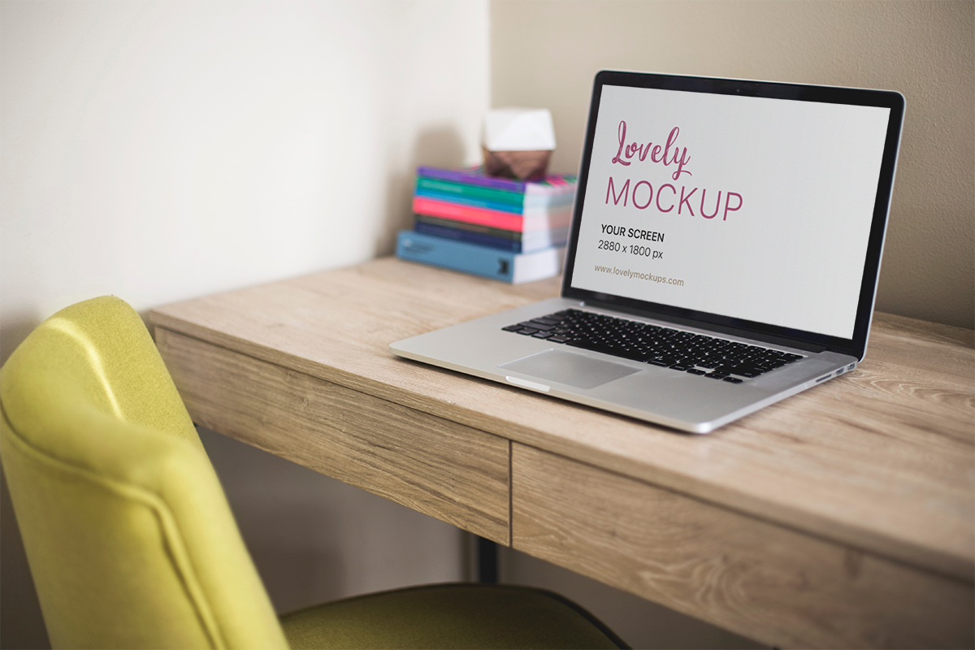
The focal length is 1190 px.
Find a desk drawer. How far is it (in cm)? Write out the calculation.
Location: (346, 435)
Edges: (156, 342), (507, 500)
Apparent size = sqrt((507 - 156)**2 + (500 - 342)**2) = 385 px
Real size ~ 34.6 cm
Distance from the camera = focal length * real size / apparent size = 1190 * 34.6 / 385 = 106.9 cm
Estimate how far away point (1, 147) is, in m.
1.12
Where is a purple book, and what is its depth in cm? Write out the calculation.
Location: (504, 182)
Edges: (416, 172), (574, 188)
Apparent size = sqrt((574 - 416)**2 + (188 - 172)**2) = 159 px
Real size ~ 18.2 cm
Distance from the camera = focal length * real size / apparent size = 1190 * 18.2 / 159 = 136.2 cm
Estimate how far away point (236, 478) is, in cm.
136.4
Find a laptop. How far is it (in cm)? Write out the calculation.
Location: (702, 250)
Edges: (503, 383), (901, 114)
Apparent size = sqrt((901 - 503)**2 + (383 - 114)**2) = 480 px
Real size ~ 44.1 cm
Distance from the camera = focal length * real size / apparent size = 1190 * 44.1 / 480 = 109.3 cm
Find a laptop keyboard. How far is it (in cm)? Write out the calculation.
Location: (655, 344)
Edges: (509, 327), (799, 358)
Apparent size = sqrt((799 - 509)**2 + (358 - 327)**2) = 292 px
Real size ~ 26.4 cm
Distance from the camera = focal length * real size / apparent size = 1190 * 26.4 / 292 = 107.6 cm
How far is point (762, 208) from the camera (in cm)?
109.9
